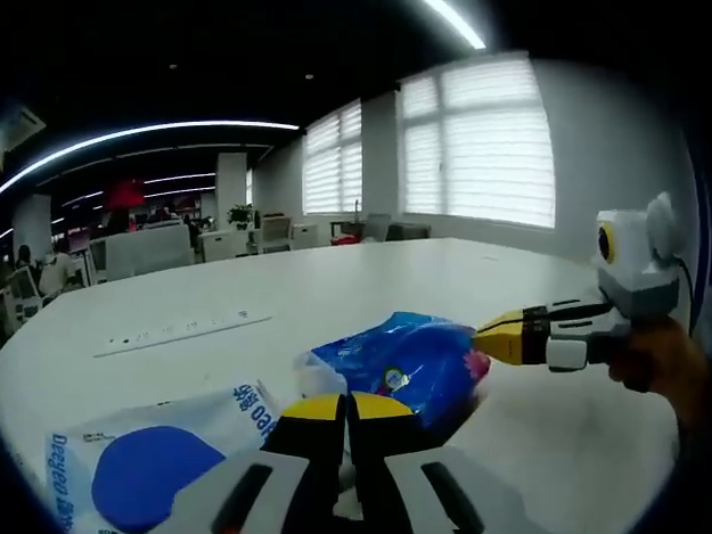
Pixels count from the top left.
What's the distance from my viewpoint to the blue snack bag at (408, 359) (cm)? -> 16.5 cm
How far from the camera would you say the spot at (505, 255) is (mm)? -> 993 mm
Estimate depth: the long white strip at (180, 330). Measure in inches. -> 11.0 in
